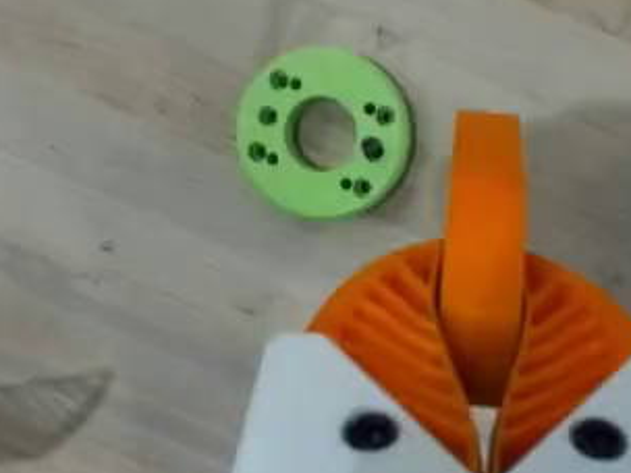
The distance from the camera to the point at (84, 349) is 46 cm.
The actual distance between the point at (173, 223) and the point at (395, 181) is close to 13 cm.
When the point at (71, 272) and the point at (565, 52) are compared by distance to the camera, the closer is the point at (565, 52).
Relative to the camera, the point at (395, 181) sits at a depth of 39 cm.
